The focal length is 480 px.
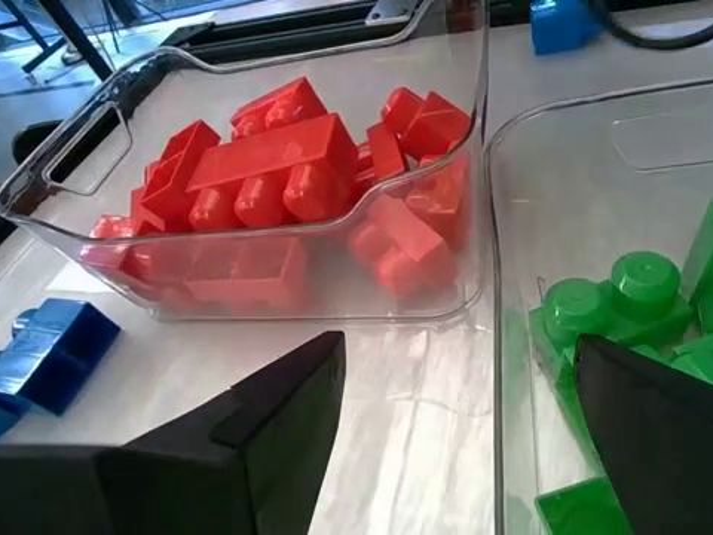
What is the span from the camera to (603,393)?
8.5cm

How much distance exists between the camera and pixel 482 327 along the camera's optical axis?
9.97 inches

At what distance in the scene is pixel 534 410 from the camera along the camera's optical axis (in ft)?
0.70

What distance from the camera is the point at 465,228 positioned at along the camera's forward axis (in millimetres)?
254

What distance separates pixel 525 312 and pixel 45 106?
3686 mm

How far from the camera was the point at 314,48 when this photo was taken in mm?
546

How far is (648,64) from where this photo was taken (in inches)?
13.79

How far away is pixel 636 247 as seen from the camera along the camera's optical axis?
252mm

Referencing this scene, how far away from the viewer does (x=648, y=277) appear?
7.29 inches

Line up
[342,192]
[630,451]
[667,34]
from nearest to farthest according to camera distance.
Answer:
[630,451] → [342,192] → [667,34]

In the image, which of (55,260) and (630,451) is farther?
(55,260)

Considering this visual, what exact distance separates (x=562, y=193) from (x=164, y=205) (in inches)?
9.64

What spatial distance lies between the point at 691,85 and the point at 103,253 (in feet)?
1.30

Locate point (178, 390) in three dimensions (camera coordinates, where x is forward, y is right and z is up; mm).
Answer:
(291, -103, -72)

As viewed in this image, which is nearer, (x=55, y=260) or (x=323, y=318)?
(x=323, y=318)

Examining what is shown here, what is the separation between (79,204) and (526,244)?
0.41 m

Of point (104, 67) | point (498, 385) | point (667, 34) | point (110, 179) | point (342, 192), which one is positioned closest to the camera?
point (498, 385)

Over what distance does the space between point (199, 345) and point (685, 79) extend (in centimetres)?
38.4

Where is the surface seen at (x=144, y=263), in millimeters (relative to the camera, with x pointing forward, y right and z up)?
(270, -113, 2)

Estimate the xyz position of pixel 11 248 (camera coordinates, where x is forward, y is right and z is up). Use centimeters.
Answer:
(45.3, -30.4, 1.6)

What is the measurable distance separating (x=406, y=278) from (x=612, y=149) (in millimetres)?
178

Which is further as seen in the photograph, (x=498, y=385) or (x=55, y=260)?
(x=55, y=260)

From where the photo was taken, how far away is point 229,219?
0.28 m
